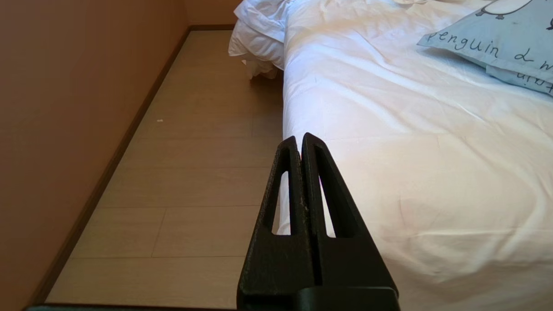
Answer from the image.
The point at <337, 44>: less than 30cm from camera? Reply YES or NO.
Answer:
NO
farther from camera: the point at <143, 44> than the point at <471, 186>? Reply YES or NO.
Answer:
YES
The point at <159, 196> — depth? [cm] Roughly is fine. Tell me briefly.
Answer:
Maybe 110cm.
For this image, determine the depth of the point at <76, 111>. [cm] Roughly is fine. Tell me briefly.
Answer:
Maybe 100cm.
